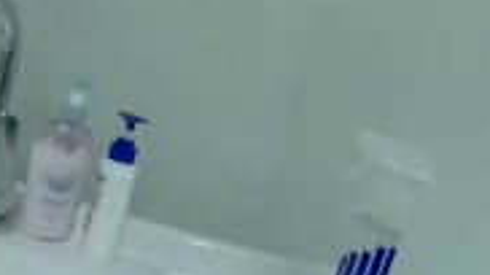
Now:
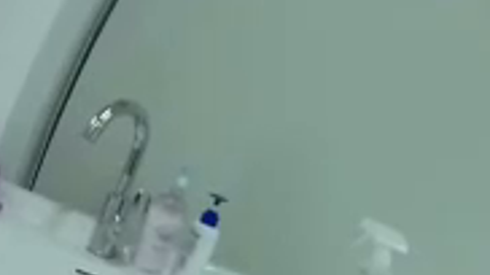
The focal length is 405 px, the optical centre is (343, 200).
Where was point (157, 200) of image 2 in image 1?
[45, 130]
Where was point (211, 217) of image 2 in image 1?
[125, 148]
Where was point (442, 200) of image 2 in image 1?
[469, 125]
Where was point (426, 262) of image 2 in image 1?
[451, 207]
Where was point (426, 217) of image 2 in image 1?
[449, 147]
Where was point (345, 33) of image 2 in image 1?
out of view
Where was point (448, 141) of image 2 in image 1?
[473, 47]
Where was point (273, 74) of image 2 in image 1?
out of view
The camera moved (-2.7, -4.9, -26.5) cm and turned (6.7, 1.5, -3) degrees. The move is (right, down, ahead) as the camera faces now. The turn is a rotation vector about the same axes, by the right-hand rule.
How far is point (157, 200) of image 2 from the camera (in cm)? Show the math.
In image 1: (45, 130)
Lens distortion: too large to triangulate
Depth ≈ 65.9 cm
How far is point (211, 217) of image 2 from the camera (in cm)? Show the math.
In image 1: (125, 148)
Lens distortion: too large to triangulate
Depth ≈ 68.6 cm
